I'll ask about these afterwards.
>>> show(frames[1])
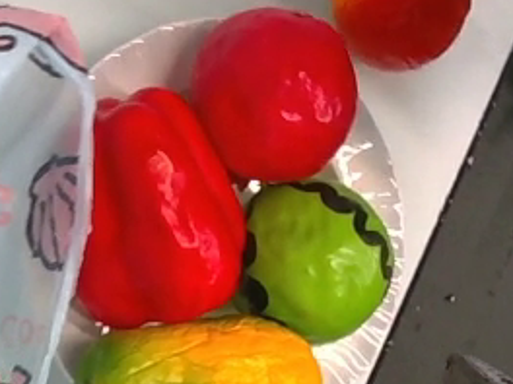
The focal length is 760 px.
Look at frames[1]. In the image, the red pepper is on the left.
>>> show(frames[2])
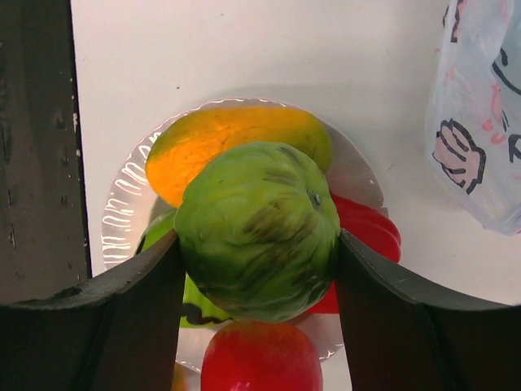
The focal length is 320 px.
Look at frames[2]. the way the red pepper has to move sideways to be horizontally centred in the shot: left.
